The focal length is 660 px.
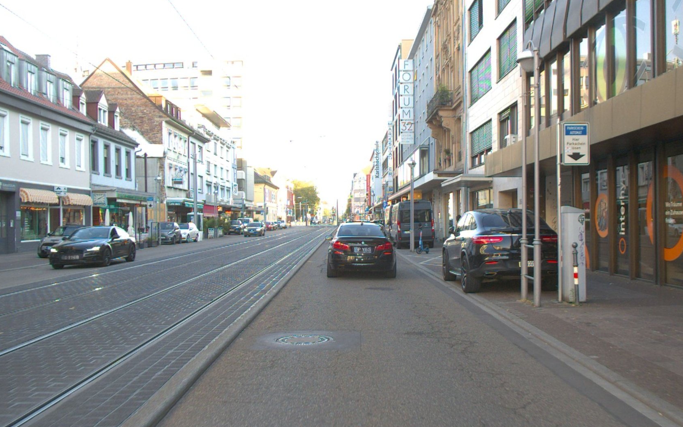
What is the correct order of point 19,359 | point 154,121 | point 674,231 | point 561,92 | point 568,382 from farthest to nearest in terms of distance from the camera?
point 154,121 → point 561,92 → point 674,231 → point 19,359 → point 568,382

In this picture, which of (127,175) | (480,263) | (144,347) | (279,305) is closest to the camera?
(144,347)

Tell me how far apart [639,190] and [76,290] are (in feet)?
43.2

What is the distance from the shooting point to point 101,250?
24001mm

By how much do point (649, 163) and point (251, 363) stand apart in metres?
12.1

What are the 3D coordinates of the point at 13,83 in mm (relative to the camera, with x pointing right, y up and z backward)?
(-16996, 6413, -34765)

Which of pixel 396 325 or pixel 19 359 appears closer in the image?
pixel 19 359

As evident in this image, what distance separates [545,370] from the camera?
6.92 m

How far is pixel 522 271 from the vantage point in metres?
12.7

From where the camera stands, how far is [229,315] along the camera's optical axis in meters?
10.5

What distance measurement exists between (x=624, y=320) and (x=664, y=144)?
18.8 ft

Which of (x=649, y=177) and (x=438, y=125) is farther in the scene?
(x=438, y=125)

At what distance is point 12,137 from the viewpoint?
33070 millimetres

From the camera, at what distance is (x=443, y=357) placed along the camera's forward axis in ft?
25.1

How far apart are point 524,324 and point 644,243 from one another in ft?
24.0

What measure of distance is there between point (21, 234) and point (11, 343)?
2798cm

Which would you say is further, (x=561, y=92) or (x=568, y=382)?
(x=561, y=92)

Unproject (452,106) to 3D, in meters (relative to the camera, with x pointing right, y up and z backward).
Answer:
(6.64, 6.10, -39.27)

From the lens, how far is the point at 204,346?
7768mm

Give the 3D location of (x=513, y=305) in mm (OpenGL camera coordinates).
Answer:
(3142, -1592, -11914)

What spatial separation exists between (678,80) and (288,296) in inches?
324

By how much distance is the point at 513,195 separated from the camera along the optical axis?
29219 mm

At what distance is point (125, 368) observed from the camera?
6.71 metres
